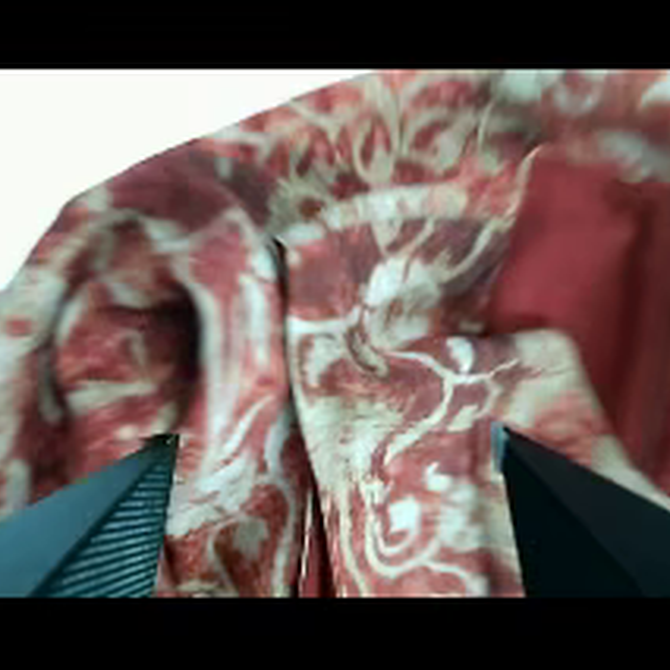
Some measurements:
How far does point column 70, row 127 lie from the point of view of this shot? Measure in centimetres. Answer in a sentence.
The distance between the lens and point column 70, row 127 is 25.7 cm.

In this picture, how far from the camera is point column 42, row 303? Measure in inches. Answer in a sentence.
The distance between the lens and point column 42, row 303 is 9.3 in.

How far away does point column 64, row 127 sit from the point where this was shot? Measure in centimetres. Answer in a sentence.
The camera sees point column 64, row 127 at a depth of 25.7 cm.

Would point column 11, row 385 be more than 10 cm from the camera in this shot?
yes

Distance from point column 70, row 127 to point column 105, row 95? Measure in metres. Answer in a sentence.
The direct distance between point column 105, row 95 and point column 70, row 127 works out to 0.016 m.

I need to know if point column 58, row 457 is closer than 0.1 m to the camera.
no

